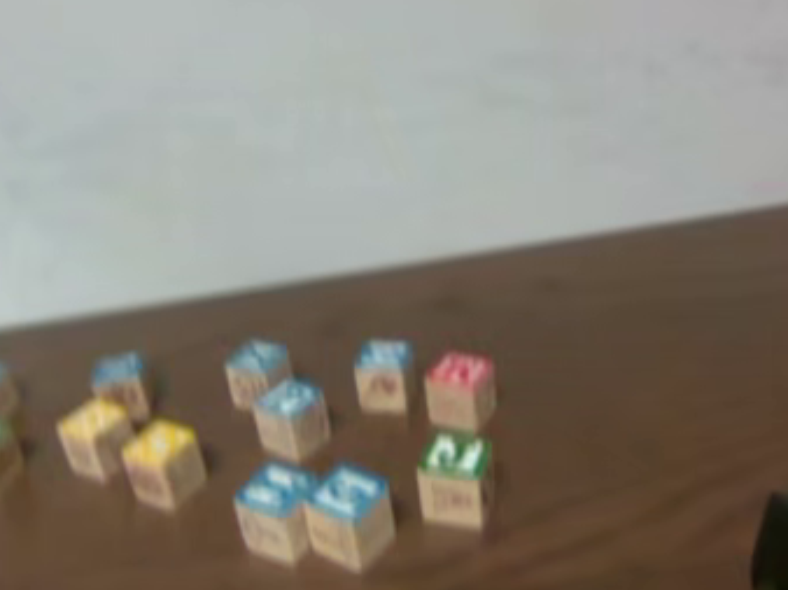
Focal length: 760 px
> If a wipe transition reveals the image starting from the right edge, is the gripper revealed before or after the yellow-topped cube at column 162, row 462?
Before.
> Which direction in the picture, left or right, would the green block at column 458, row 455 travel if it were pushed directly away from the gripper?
Right.
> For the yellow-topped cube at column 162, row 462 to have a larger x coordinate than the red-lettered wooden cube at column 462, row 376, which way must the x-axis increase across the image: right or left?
Left.
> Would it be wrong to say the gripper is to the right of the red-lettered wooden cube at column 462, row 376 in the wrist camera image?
Yes.
